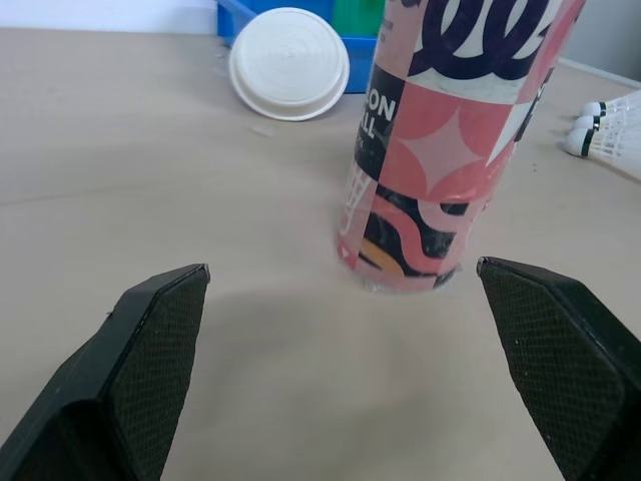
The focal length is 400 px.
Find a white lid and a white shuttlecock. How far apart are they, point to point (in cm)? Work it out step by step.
White lid: at (287, 59), depth ≈ 32.4 cm
White shuttlecock: at (615, 147), depth ≈ 35.2 cm
Offset across the image ≈ 30.1 cm
Depth offset = 35.2 - 32.4 = 2.8 cm
Distance = sqrt(offset across the image^2 + depth offset^2) = sqrt(30.1^2 + 2.8^2) = 30.2 cm
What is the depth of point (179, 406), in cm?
8.0
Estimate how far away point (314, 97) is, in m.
0.324
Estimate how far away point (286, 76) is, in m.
0.322
